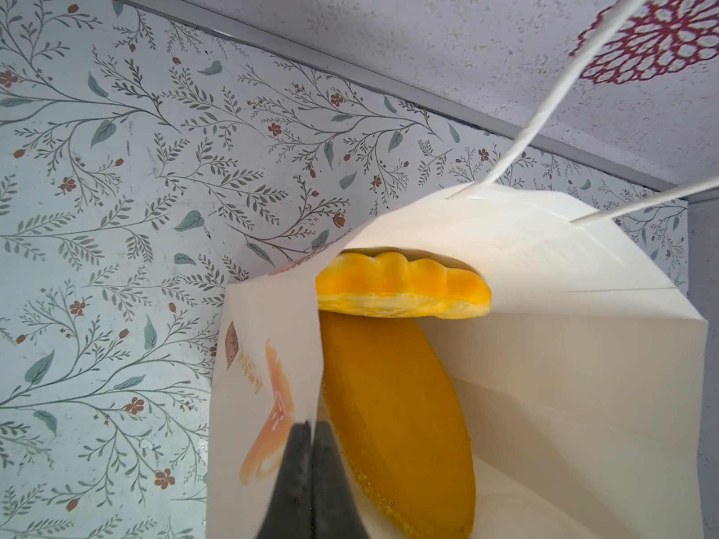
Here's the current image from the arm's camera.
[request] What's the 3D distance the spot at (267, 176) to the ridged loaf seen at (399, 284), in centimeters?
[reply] ~24.0 centimeters
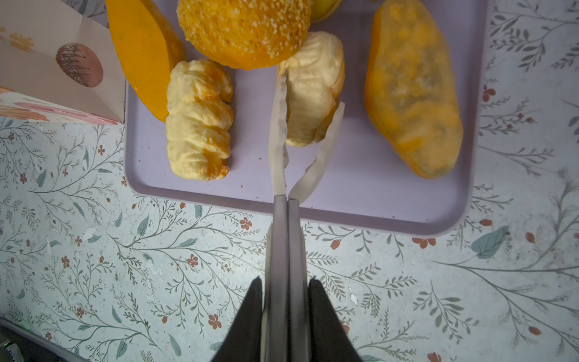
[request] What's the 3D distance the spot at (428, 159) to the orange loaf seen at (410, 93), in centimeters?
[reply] ~4.8 centimeters
